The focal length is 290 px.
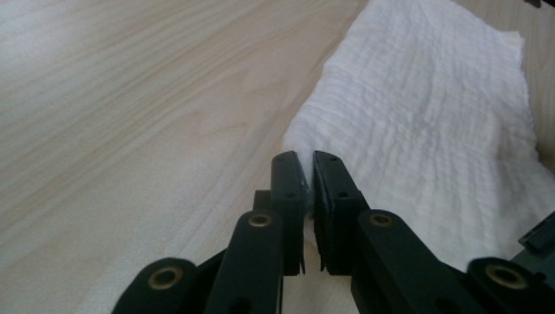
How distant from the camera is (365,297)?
0.068 meters

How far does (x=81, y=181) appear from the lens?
0.111 m

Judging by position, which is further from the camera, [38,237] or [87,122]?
[87,122]

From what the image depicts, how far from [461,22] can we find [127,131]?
298mm

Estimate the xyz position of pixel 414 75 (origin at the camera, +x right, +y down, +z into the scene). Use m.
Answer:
(0.096, -0.058, 0.199)

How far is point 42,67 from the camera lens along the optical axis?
5.13 inches

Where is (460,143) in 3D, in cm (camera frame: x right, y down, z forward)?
(11.5, -0.9, 17.9)

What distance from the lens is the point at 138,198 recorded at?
0.114 metres

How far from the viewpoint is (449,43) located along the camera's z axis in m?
0.237

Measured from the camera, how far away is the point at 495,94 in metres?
0.216

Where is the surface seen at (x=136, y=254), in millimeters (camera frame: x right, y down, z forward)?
(-52, 36, 104)

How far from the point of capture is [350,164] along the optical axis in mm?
129

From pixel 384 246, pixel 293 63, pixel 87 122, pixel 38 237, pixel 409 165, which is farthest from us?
pixel 293 63

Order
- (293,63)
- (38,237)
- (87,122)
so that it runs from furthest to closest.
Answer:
(293,63) > (87,122) > (38,237)

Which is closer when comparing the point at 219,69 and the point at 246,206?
the point at 246,206

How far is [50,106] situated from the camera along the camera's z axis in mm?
122

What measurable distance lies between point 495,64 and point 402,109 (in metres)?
0.132

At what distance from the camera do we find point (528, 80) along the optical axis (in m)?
0.251

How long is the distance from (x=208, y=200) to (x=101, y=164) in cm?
4.6

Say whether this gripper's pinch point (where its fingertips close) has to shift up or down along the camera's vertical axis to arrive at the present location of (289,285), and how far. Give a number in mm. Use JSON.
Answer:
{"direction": "down", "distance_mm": 44}

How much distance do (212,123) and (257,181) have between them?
0.120 ft

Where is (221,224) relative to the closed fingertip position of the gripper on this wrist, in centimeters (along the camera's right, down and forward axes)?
(-3.3, 2.0, 0.4)

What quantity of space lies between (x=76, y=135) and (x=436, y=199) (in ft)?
0.550

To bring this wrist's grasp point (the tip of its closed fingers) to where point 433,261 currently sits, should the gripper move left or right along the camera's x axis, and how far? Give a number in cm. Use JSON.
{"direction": "right", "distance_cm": 2.1}

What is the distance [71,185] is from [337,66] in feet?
0.502

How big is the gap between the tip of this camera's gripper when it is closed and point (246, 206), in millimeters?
29

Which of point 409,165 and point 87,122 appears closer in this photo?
point 87,122
